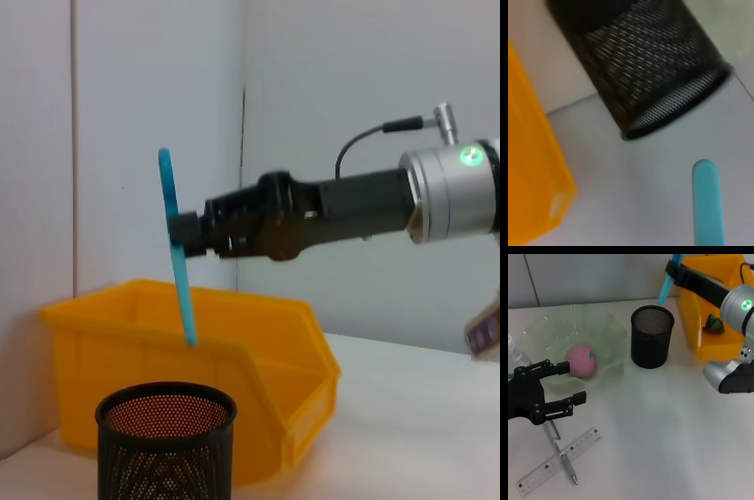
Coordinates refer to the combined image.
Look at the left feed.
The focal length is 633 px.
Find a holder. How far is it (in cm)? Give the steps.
Pixel: (167, 442)
Opposite edges: (98, 440), (232, 440)
Size in the image = 232 - 98 = 134 px
Real size ≈ 7.5 cm
Distance = focal length * real size / size in the image = 633 * 7.5 / 134 = 35.4 cm
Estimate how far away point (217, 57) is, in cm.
79.4
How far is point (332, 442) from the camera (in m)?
0.567
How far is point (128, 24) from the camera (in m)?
0.602
